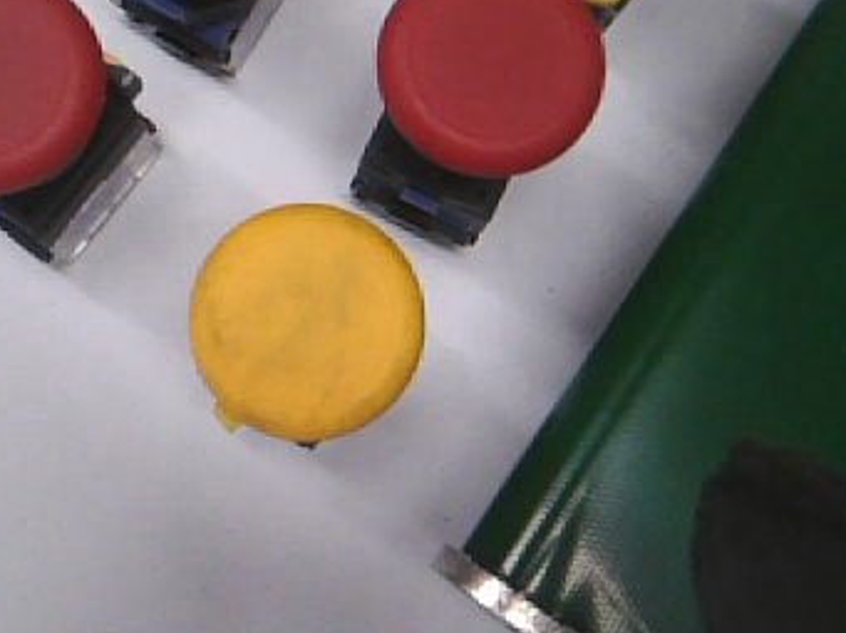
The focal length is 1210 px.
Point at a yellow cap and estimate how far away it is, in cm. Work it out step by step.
Pixel: (306, 296)
Edges: (307, 204), (307, 443)
Apparent size = 443 - 204 = 239 px
True size ≈ 3.8 cm
Depth = focal length × true size / apparent size = 1210 × 3.8 / 239 = 19.2 cm
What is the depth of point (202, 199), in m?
0.271
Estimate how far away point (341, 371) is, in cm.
19.2
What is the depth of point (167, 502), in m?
0.261
